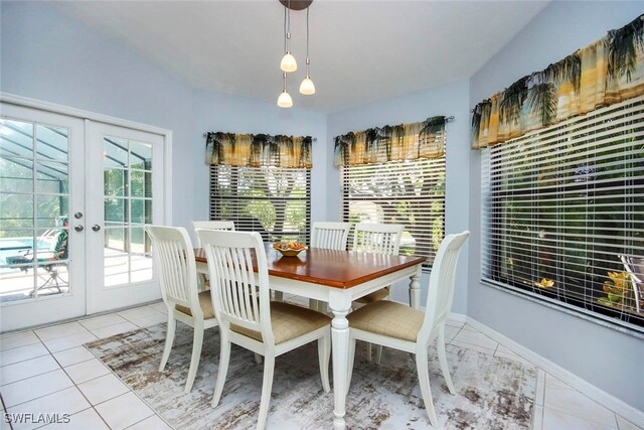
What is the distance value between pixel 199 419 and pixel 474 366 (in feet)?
5.92

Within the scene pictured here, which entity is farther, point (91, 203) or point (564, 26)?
point (91, 203)

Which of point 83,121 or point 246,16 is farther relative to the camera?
point 83,121

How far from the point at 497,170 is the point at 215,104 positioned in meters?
3.30

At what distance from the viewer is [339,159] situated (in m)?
4.04

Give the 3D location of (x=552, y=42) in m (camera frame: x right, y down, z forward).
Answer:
(1.61, -1.20, 2.08)

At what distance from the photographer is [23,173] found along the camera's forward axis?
259 centimetres

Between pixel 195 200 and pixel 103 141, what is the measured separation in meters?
1.12

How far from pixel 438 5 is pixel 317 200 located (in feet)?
8.68

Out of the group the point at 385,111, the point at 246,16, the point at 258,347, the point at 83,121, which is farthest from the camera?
the point at 385,111

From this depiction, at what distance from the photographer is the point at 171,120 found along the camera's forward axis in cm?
347

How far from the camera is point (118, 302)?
10.3 feet

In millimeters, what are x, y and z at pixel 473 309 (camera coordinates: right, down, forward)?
(1487, 929, 2936)

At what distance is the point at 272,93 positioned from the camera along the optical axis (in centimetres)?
376

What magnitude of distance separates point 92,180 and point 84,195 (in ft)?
0.53

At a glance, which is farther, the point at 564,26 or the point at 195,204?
the point at 195,204

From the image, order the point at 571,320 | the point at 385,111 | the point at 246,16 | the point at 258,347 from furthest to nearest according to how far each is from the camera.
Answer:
the point at 385,111, the point at 246,16, the point at 571,320, the point at 258,347

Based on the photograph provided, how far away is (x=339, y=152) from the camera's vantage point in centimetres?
404

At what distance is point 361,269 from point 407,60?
222 centimetres

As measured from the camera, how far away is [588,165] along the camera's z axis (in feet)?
6.10

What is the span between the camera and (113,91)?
2.99 meters

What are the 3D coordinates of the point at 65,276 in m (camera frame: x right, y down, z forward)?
(-2.39, 0.57, 2.79)

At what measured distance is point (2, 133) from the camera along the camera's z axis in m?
2.45
